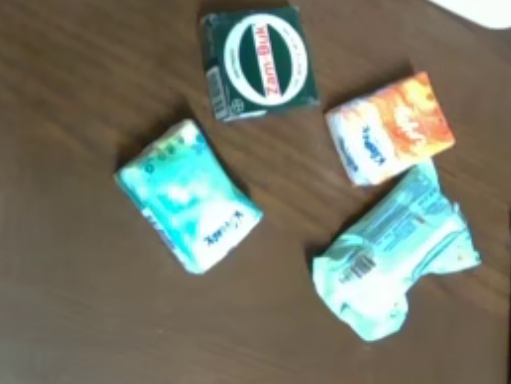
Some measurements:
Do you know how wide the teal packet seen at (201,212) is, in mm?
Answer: The width across the teal packet seen at (201,212) works out to 49mm.
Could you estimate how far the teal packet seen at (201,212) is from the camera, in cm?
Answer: The camera sees the teal packet seen at (201,212) at a depth of 36.0cm.
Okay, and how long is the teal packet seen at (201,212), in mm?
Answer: The maximum extent of the teal packet seen at (201,212) is roughly 74mm.
